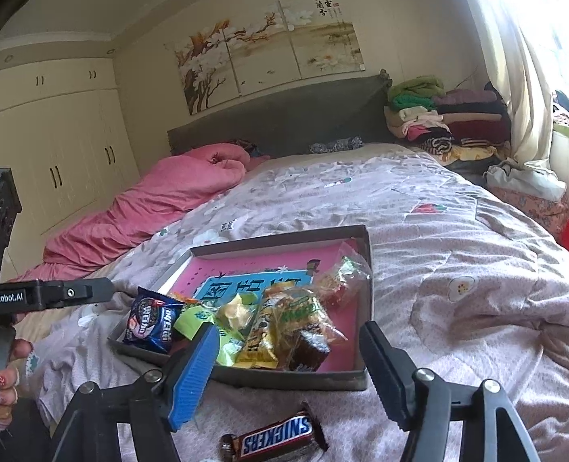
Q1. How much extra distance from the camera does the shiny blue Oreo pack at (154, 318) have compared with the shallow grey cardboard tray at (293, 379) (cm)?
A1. About 7.2 centimetres.

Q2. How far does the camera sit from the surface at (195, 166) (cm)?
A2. About 88.8 centimetres.

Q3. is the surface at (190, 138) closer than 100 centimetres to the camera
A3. Nope.

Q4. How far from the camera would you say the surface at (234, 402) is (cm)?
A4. About 16.5 centimetres.

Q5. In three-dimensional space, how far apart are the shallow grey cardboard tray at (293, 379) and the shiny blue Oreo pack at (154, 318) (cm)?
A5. About 16.2 centimetres.

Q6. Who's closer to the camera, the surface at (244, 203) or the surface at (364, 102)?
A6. The surface at (244, 203).

